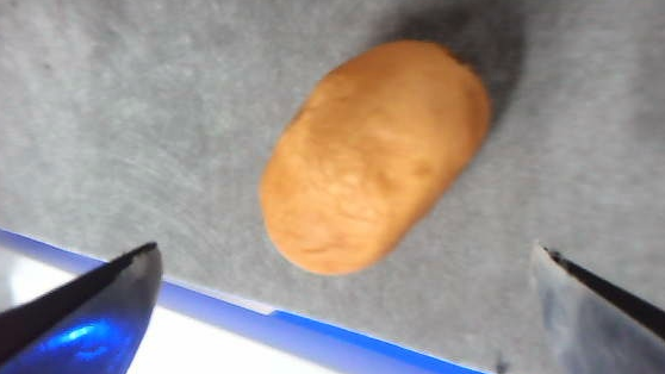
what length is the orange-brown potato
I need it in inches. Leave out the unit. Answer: 3.5
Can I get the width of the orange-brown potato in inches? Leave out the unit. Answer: 2.1
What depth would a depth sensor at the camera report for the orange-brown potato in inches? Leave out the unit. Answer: 6.3
